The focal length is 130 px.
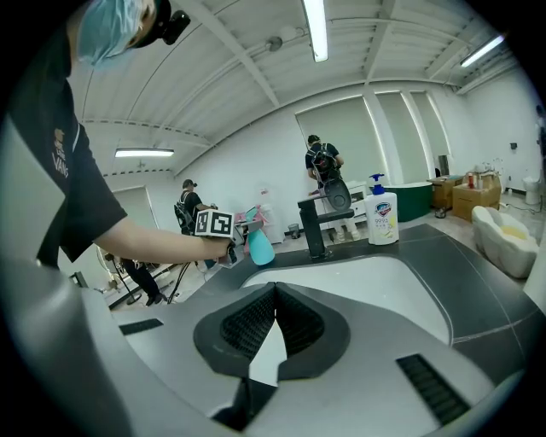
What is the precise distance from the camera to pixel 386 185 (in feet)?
6.973

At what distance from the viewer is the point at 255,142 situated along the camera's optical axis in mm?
2650

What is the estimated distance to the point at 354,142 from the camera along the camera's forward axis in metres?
2.141

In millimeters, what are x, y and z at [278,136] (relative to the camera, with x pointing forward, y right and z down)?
(2499, 86, -1754)

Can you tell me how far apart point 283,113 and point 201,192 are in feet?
9.666

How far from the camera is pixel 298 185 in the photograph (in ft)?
8.672

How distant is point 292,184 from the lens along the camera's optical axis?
2675 millimetres

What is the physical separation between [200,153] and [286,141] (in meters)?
2.284

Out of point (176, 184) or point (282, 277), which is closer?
point (282, 277)

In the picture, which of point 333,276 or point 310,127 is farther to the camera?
point 310,127

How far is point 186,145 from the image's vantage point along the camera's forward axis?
259.7 cm

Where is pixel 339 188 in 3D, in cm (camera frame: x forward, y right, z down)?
(160.4, 86.8, -40.9)

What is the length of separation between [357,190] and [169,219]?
483.1cm

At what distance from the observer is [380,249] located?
0.997 feet

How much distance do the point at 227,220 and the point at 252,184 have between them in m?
2.750

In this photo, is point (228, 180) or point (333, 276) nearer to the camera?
point (333, 276)

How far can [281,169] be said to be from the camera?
8.704 ft

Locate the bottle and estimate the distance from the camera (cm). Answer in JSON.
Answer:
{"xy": [258, 246], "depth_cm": 43.6}
